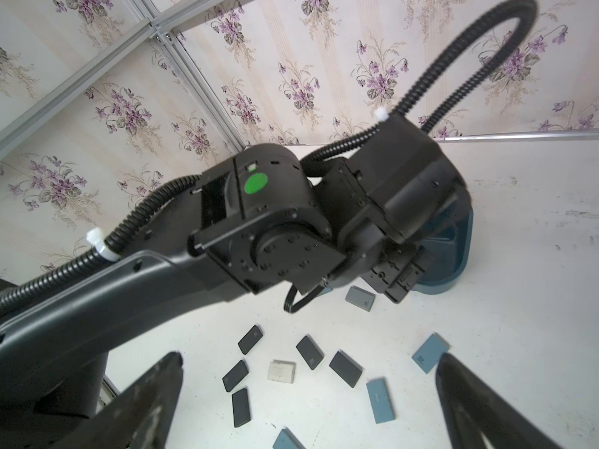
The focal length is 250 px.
The point at (361, 357) lies at roughly 38.9cm from the camera.
The point at (542, 17) lies at roughly 38.2cm from the camera.
The point at (222, 26) lies at roughly 62.0cm from the camera.
